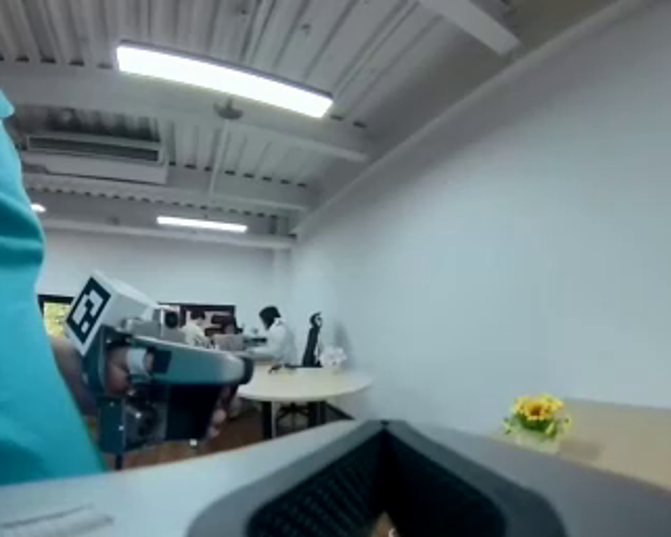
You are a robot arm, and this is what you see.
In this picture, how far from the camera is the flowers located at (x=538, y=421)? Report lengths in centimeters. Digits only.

70

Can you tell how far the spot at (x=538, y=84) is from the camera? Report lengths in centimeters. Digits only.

143

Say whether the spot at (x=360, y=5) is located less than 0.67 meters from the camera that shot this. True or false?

False.

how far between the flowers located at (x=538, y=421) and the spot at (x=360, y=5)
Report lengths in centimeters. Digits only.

231

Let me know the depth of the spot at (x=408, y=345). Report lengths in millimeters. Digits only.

2438

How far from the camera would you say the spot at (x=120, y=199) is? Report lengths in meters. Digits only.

4.75

